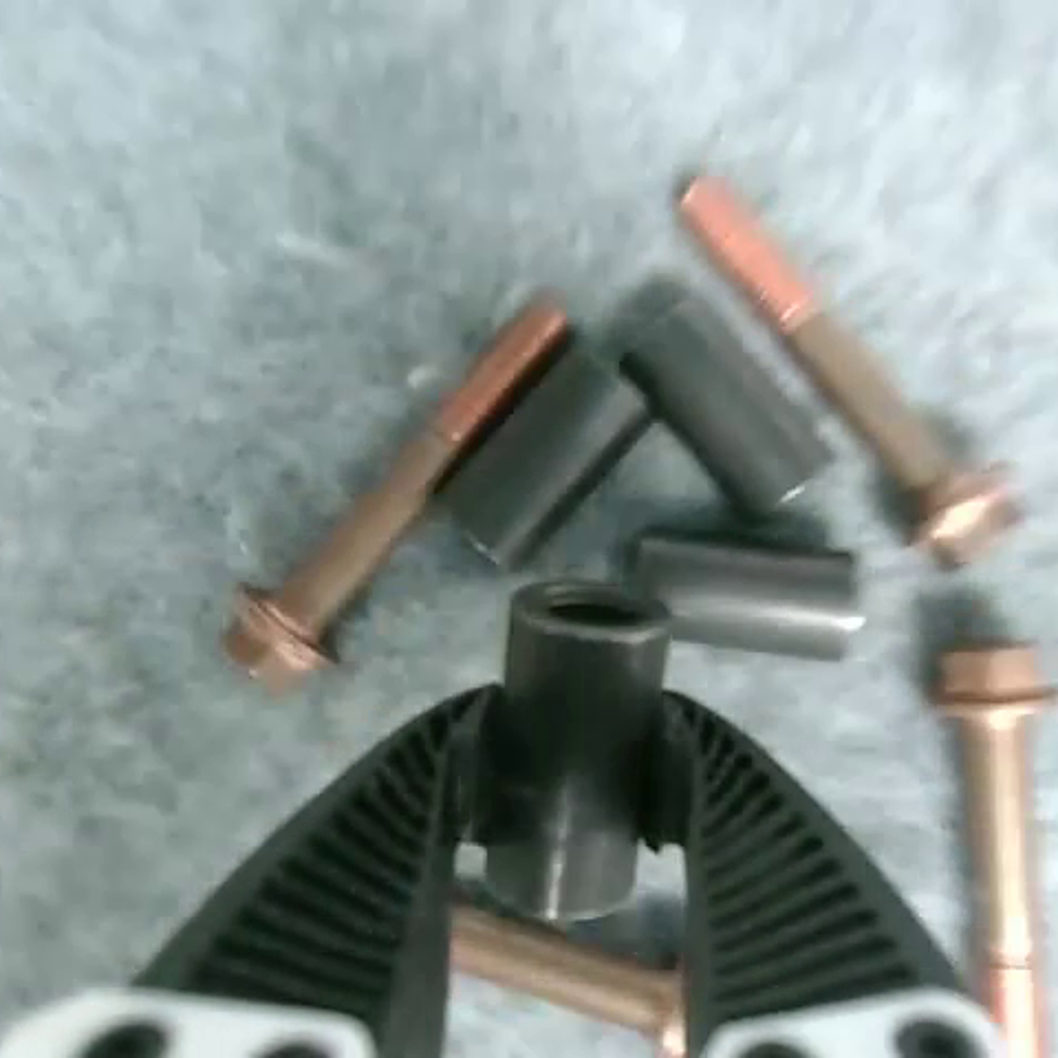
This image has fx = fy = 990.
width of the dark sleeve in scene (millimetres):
20
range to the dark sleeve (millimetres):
112
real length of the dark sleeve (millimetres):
40
